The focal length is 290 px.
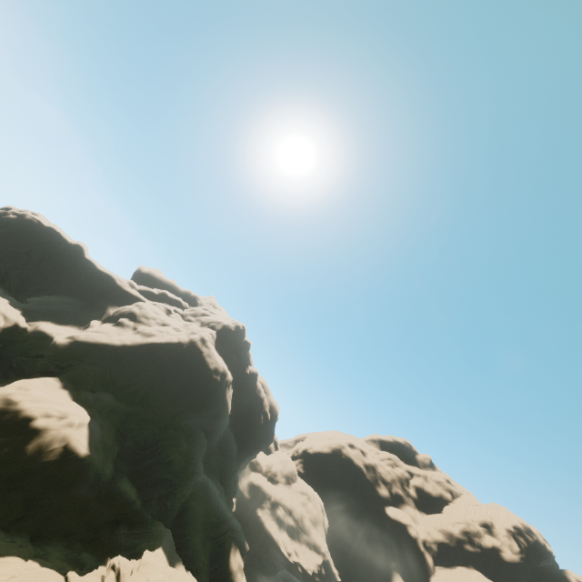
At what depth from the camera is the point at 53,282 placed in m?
45.6

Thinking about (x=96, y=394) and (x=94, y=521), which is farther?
(x=96, y=394)

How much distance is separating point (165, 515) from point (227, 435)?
18.8 metres

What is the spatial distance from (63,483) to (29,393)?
791 cm

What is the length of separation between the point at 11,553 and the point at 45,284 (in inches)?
1491

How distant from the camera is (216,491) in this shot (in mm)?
42562

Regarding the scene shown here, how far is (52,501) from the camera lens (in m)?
22.6

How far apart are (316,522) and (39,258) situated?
84.3 meters

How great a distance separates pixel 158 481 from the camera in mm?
31844

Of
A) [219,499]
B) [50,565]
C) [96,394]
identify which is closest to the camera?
[50,565]

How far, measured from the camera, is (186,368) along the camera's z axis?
40.8 metres

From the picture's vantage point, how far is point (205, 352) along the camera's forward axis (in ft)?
144

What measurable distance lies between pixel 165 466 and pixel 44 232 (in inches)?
1597

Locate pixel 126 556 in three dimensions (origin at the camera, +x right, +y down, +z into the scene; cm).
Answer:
(-1339, 2162, 2373)

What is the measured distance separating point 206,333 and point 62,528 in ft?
90.6

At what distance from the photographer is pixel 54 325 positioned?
3478 cm

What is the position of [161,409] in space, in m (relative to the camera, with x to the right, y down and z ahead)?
(-16.63, 15.23, 37.34)

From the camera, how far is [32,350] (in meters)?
31.1

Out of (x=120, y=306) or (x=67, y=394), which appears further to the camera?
(x=120, y=306)

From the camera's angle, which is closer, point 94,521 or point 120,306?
point 94,521

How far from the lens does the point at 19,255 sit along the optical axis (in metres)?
43.5

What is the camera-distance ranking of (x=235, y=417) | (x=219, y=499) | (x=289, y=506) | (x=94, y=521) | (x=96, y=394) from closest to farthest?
(x=94, y=521) → (x=96, y=394) → (x=219, y=499) → (x=235, y=417) → (x=289, y=506)

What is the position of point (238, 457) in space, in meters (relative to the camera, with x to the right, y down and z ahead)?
(-10.00, 31.90, 55.62)
